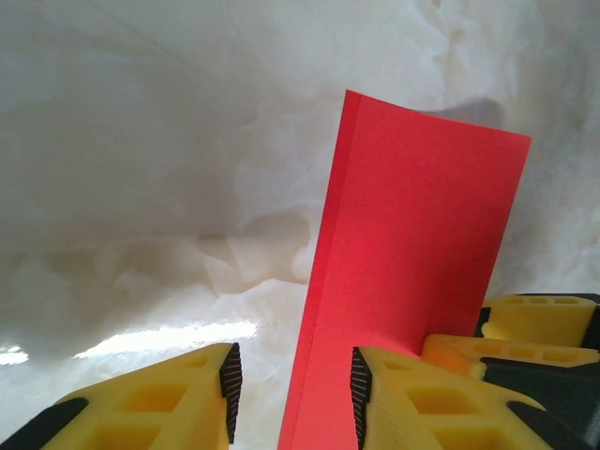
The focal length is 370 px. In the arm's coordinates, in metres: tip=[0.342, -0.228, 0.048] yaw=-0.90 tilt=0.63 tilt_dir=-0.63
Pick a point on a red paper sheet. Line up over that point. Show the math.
Red paper sheet: at (422, 191)
Spot straight below the gripper: (237, 308)
Offset right in the picture ≈ 0.080 m
Offset up in the picture ≈ 0.031 m
Picture right, in the arm's axes = (cos(yaw), sin(yaw)) = (cos(-0.90), sin(-0.90)) = (0.622, -0.783)
Picture up, in the arm's axes = (-sin(yaw), cos(yaw)) = (0.783, 0.622)
Move = offset right * picture right + offset up * picture up = 0.080 * (0.622, -0.783) + 0.031 * (0.783, 0.622) = (0.074, -0.043) m
Target = tip + move = (0.342, -0.228) + (0.074, -0.043) = (0.416, -0.271) m
Distance to move = sqrt(0.074^2 + (-0.043)^2) = 0.086 m
Lined up already (within 0.02 m)? 0.086 >= 0.02, so no
